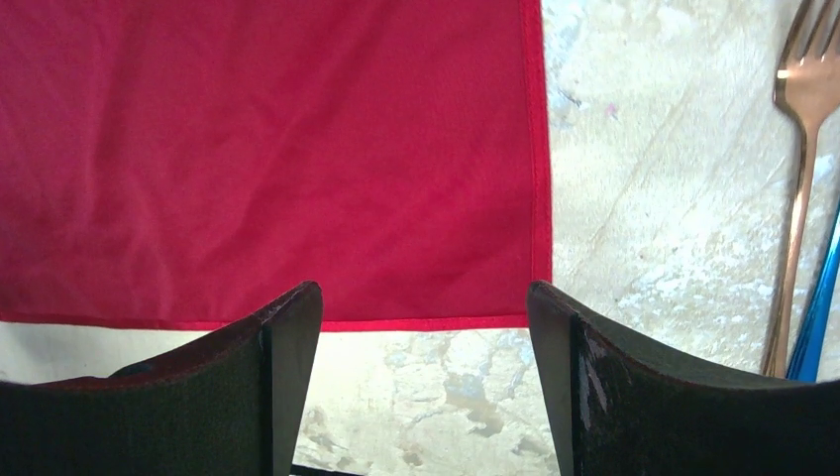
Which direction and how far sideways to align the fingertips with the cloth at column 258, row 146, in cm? left: 9.2 centimeters
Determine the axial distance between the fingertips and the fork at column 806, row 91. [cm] 6.3 centimeters
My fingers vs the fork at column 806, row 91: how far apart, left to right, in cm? right: 14.4 centimeters
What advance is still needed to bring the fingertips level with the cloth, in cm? 10.9 centimeters
